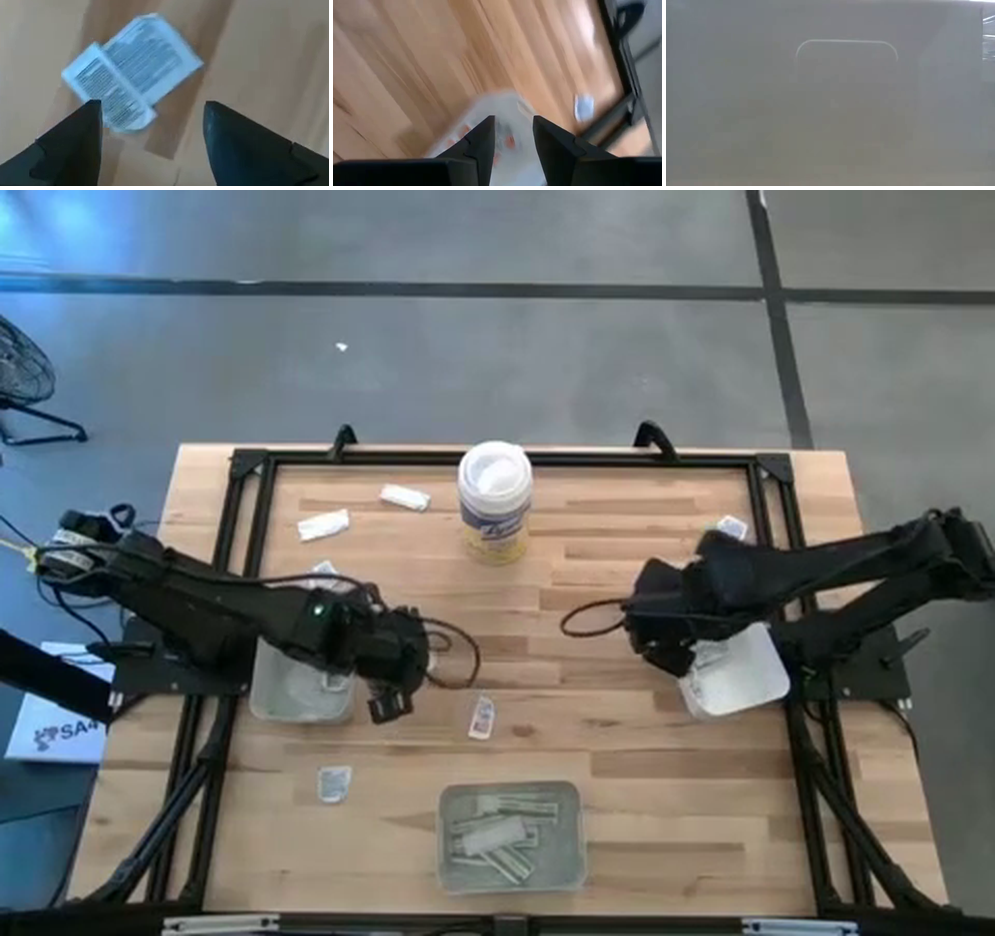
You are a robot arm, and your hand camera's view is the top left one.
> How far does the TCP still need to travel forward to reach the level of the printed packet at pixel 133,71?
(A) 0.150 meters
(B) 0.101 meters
(B)
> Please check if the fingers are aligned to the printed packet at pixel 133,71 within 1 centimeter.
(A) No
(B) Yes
(A)
